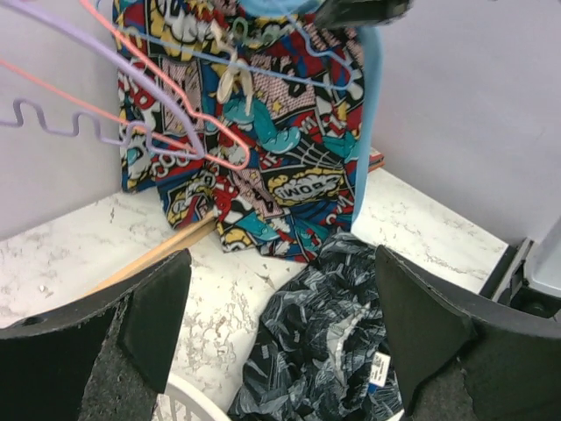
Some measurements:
Which lateral direction should the end effector move to get clear of the white tag?
left

Quick one: left or right to line the gripper up with the cloth at pixel <322, 329>?
right

